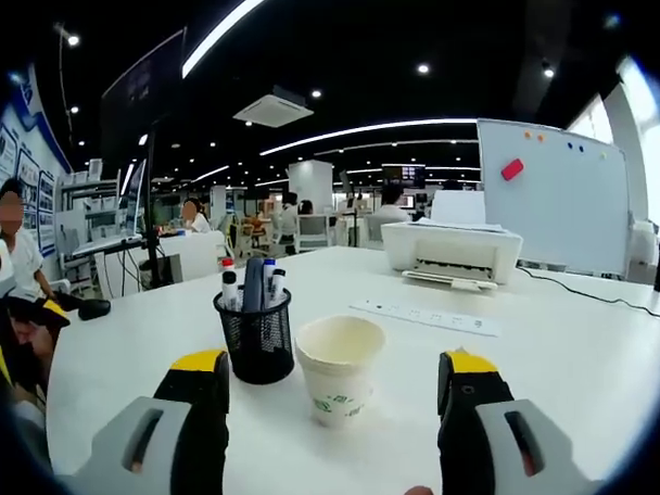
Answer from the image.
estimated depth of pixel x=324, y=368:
14.0 cm.
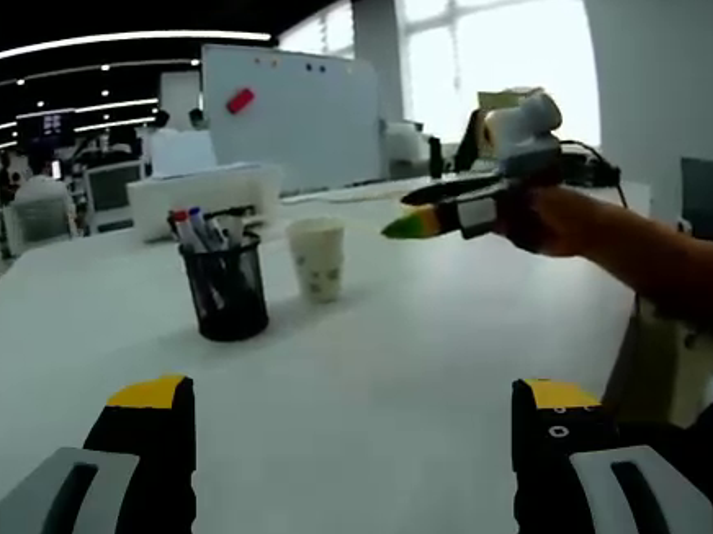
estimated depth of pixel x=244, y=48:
106.6 cm.
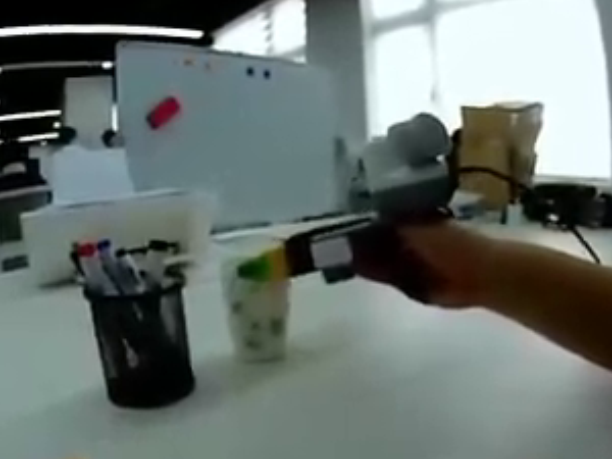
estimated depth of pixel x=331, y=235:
32.4 cm.
